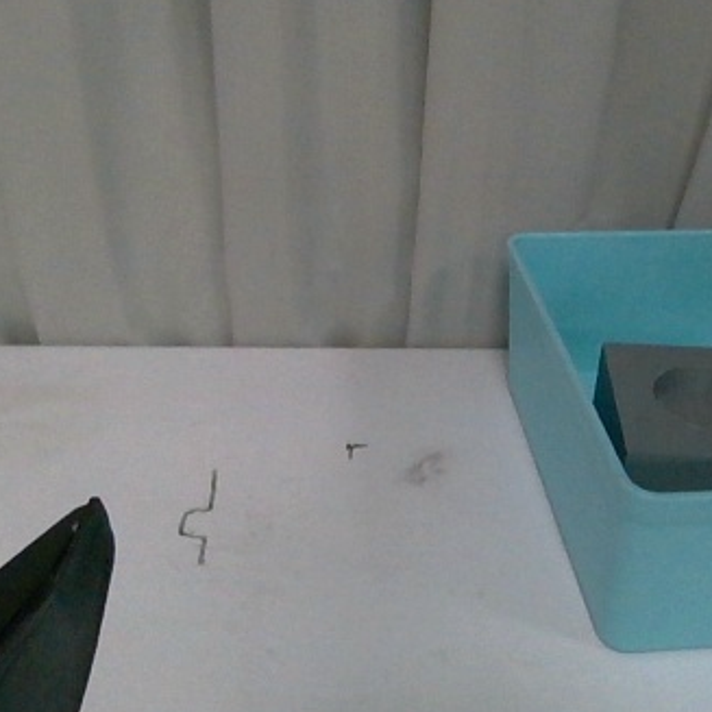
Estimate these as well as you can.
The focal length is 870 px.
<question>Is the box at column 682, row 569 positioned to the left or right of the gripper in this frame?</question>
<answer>Right.</answer>
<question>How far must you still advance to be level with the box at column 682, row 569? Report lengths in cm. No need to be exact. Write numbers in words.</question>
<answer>Eighteen centimetres.</answer>
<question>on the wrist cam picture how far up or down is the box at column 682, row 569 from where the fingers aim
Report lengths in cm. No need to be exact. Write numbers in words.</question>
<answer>Nineteen centimetres down.</answer>
